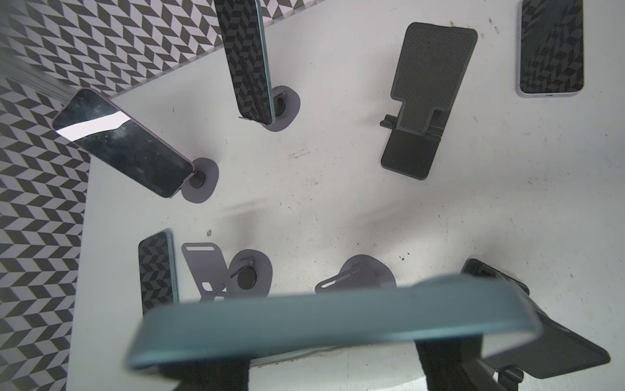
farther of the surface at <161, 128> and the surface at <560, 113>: The surface at <161, 128>
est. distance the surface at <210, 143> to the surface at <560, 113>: 56 cm
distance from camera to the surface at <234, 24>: 28 cm
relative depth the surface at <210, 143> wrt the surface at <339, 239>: 10 cm
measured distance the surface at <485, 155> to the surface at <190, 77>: 59 cm
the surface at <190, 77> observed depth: 49 cm
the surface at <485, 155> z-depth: 31 cm
